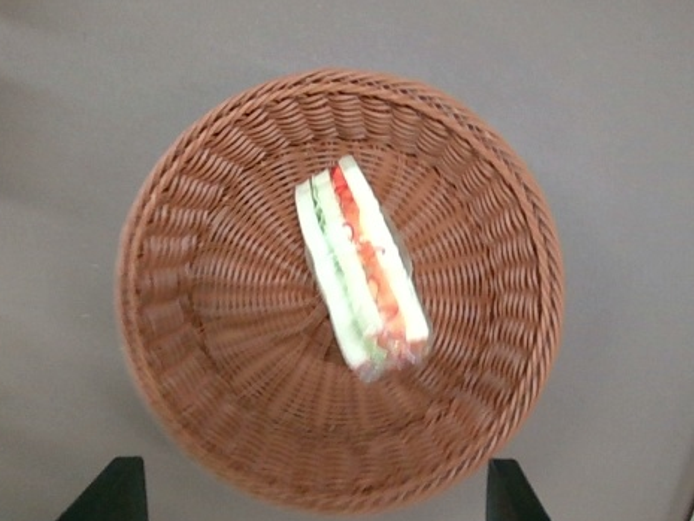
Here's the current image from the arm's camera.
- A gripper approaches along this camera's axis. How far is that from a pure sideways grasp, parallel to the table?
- approximately 87°
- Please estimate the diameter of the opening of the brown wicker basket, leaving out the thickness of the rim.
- approximately 11 in
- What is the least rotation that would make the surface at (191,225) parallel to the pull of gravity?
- approximately 30°
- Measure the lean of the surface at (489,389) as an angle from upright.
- approximately 30°
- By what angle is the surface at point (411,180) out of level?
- approximately 6°
